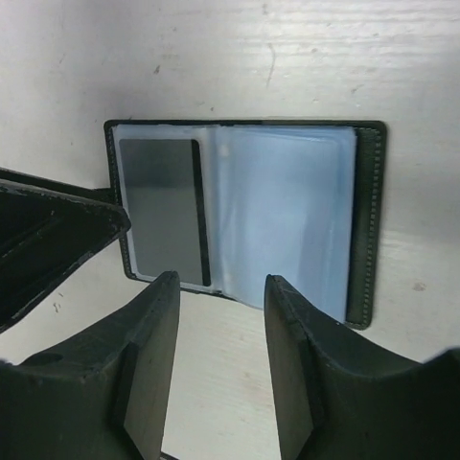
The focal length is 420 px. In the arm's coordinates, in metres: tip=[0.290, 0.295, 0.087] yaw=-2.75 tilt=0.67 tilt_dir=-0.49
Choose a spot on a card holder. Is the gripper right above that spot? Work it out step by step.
Card holder: pixel (247, 195)
Spot straight below the gripper: (285, 220)
Gap right in the picture ≈ -0.021 m
Gap up in the picture ≈ 0.010 m
Picture right, in the arm's axes = (cos(yaw), sin(yaw)) = (cos(-2.75), sin(-2.75)) = (-0.924, -0.382)
Picture up, in the arm's axes = (-sin(yaw), cos(yaw)) = (0.382, -0.924)
Move = gap right × picture right + gap up × picture up = -0.021 × (-0.924, -0.382) + 0.010 × (0.382, -0.924) = (0.023, -0.001) m
New position = tip + move = (0.290, 0.295) + (0.023, -0.001) = (0.313, 0.294) m
Distance to move = √(0.023² + (-0.001)²) = 0.023 m
Lined up (within 0.02 m)? 0.023 ≥ 0.02, so no
